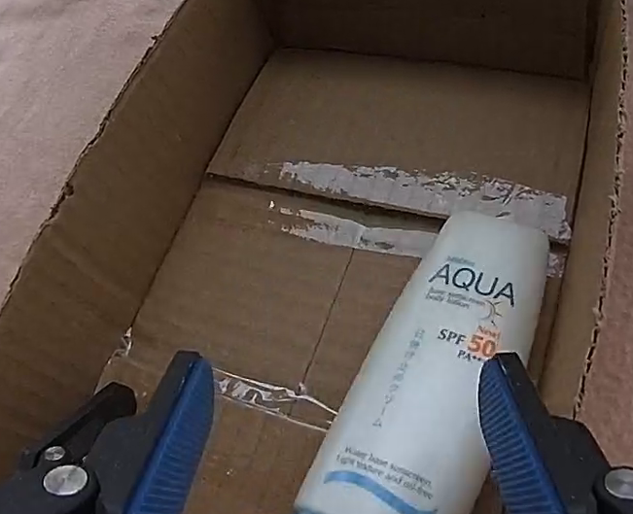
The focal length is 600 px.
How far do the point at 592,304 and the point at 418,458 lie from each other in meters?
0.06

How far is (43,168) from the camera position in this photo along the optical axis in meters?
0.30

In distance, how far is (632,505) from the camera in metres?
0.07

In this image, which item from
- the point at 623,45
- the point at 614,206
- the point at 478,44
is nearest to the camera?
the point at 614,206

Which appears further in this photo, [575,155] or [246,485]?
[575,155]

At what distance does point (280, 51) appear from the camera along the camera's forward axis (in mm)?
281

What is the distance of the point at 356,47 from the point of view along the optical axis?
26.4 centimetres

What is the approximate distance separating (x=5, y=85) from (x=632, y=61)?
0.37 m

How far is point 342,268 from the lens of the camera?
22.1 centimetres

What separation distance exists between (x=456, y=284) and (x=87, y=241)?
13.1 cm

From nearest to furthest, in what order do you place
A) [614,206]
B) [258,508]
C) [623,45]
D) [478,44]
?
[614,206] → [623,45] → [258,508] → [478,44]

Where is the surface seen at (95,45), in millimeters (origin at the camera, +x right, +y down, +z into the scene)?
(-139, -129, 339)

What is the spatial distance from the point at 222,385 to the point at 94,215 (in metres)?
0.08

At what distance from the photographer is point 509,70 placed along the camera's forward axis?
24.0 centimetres

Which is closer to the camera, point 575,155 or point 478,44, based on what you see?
point 575,155

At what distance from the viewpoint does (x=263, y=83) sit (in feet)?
0.89

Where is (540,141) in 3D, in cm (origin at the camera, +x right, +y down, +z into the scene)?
(8.7, -4.4, 22.0)

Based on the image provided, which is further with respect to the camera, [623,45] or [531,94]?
[531,94]

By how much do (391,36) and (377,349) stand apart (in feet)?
0.47

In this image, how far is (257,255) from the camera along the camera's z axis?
234 millimetres

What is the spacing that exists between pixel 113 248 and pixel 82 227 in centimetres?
1.8

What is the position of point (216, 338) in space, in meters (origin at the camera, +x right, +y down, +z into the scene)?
(-0.038, 0.031, 0.222)

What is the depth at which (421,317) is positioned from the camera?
179 millimetres
